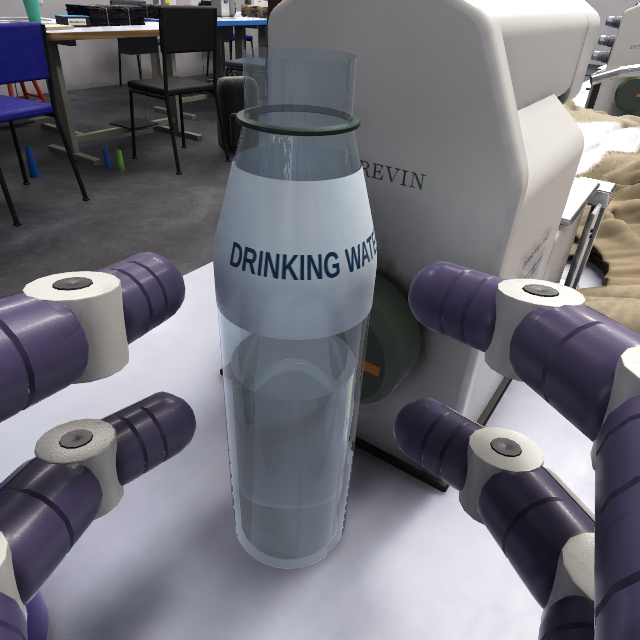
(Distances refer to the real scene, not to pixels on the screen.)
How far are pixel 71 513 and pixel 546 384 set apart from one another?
14.3 centimetres

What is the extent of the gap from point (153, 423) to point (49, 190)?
3.167m

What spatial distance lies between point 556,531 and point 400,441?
0.070m

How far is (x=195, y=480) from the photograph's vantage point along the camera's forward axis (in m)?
0.326

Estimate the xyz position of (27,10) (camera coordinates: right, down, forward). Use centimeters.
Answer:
(-184.5, -195.3, 322.5)

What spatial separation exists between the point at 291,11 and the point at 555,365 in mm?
212

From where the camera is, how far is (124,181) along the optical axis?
3076 mm

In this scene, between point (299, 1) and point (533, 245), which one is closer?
point (299, 1)

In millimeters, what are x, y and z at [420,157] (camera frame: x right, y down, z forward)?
(48, -77, 242)

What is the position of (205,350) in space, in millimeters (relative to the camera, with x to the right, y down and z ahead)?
(-99, 26, 441)

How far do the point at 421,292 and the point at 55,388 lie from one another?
0.118m

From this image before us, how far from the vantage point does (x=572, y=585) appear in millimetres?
130

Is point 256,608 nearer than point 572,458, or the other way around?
point 256,608

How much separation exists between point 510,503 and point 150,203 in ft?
9.501

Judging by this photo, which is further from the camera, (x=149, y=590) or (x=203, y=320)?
(x=203, y=320)

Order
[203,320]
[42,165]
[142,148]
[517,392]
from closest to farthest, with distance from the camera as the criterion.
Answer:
1. [517,392]
2. [203,320]
3. [42,165]
4. [142,148]

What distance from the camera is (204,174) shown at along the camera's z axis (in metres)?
3.258

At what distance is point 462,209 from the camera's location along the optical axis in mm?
242

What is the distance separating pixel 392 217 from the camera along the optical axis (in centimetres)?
26.5

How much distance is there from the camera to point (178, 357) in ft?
1.415

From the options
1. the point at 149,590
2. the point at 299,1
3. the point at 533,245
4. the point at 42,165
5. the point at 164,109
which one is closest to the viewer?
the point at 299,1

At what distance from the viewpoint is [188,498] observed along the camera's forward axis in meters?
0.314

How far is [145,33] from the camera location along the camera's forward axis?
10.582ft
